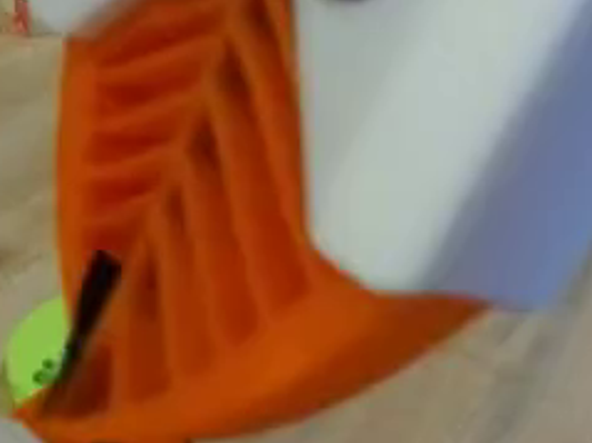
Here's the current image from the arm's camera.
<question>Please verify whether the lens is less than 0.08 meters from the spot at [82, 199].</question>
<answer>no</answer>
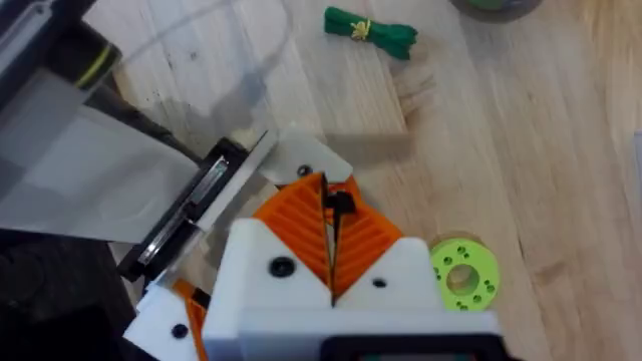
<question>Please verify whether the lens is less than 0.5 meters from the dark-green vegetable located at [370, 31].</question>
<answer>yes</answer>
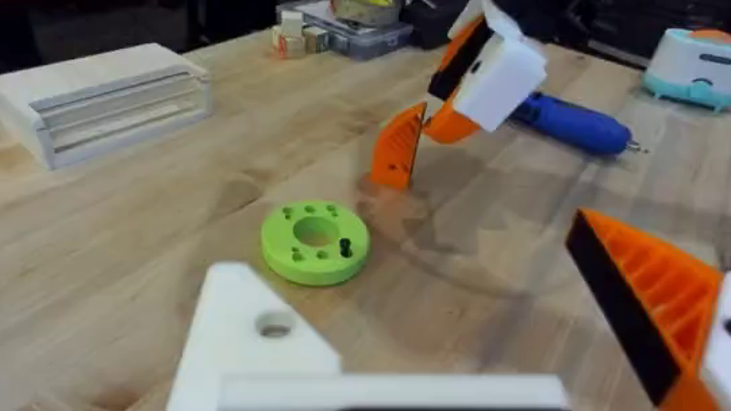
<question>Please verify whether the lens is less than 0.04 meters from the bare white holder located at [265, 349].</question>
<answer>no</answer>
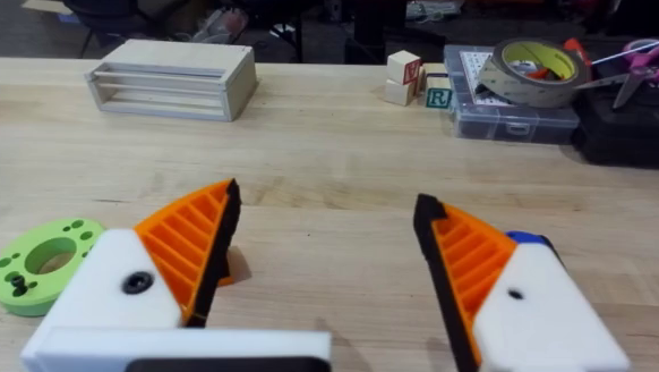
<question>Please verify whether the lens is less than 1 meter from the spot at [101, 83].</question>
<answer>yes</answer>
